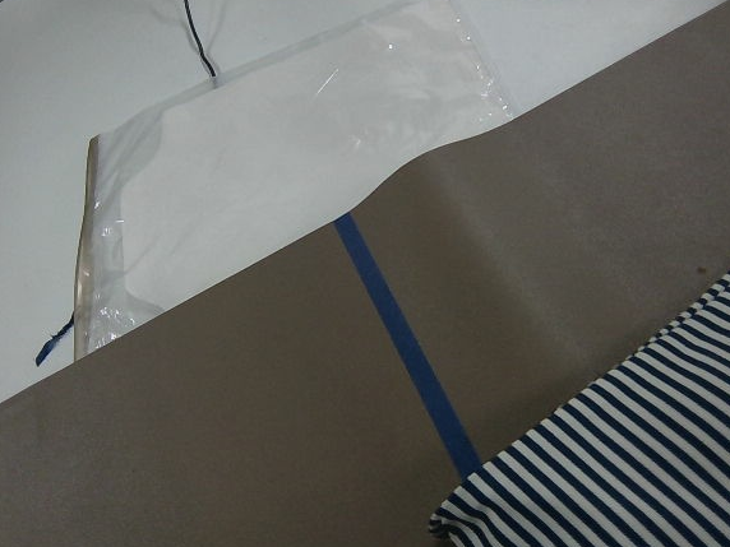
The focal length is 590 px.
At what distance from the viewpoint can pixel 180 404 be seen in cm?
28.9

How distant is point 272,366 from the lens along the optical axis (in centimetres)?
28.3

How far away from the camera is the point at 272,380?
279 mm

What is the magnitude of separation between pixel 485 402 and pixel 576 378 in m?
0.04

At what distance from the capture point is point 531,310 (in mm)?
256

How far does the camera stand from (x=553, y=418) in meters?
0.22

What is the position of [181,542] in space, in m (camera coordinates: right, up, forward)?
(-0.079, -0.117, 0.257)

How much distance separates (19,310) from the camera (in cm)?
50.3

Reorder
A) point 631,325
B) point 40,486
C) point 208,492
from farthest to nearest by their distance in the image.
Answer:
point 40,486 > point 208,492 > point 631,325

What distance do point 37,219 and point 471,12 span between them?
43.4 centimetres

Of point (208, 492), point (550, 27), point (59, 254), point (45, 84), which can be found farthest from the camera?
point (45, 84)

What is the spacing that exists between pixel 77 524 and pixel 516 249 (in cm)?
24.1

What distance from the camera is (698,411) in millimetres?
203

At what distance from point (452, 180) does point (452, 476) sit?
0.14m

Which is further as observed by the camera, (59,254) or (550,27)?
(59,254)

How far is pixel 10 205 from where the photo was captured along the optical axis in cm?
57.2

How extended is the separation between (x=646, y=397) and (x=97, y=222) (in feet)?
1.52

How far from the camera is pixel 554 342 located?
24.7 cm

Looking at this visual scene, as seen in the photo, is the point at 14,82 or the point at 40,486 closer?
the point at 40,486

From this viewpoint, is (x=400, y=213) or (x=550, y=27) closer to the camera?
(x=400, y=213)

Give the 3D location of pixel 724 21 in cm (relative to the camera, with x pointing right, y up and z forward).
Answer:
(17.8, 12.5, 29.4)

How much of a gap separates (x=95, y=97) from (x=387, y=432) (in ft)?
1.73

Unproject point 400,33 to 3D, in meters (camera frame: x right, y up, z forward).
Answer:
(0.031, 0.210, 0.518)
